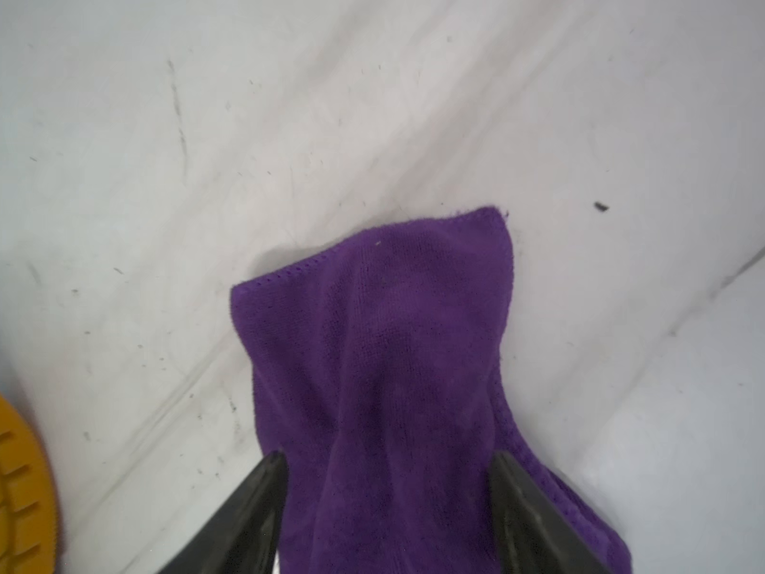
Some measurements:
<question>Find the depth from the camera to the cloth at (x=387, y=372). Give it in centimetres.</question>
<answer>11</answer>
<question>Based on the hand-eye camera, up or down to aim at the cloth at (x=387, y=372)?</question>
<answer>up</answer>
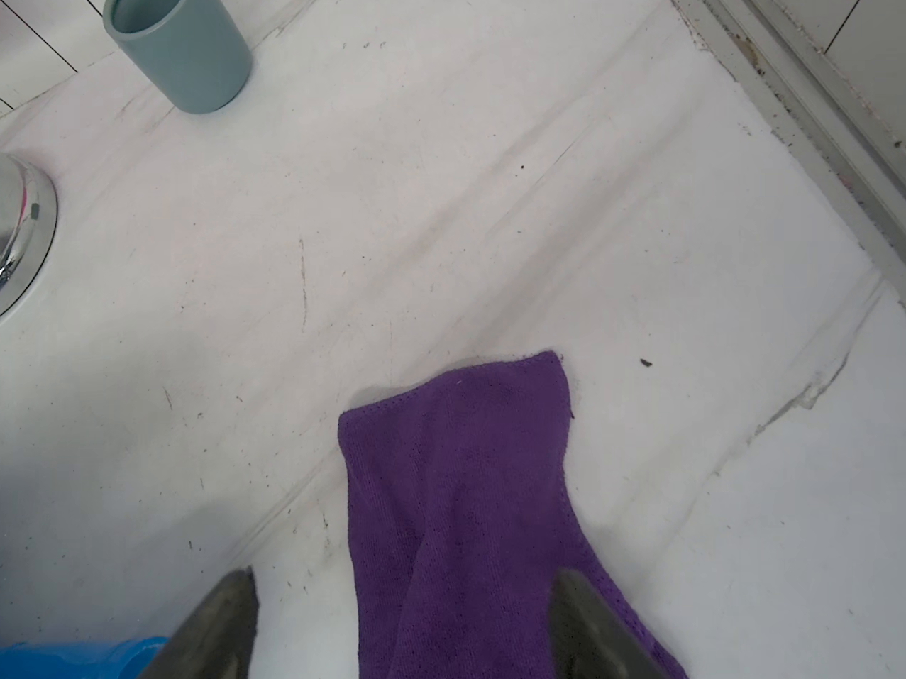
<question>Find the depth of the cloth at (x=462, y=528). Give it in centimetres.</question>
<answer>22</answer>
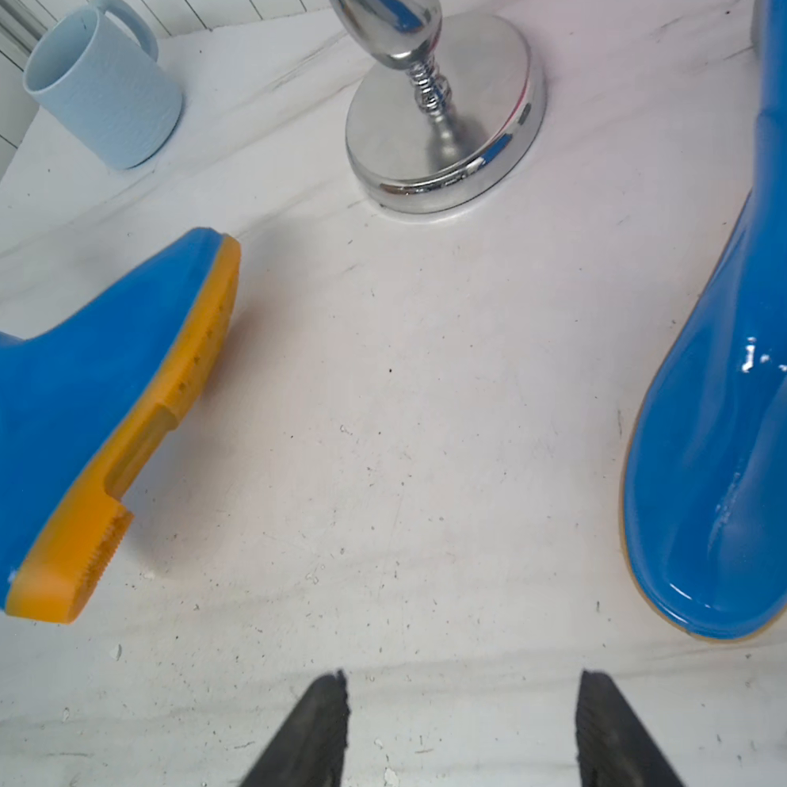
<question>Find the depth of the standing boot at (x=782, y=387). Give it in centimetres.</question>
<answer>20</answer>
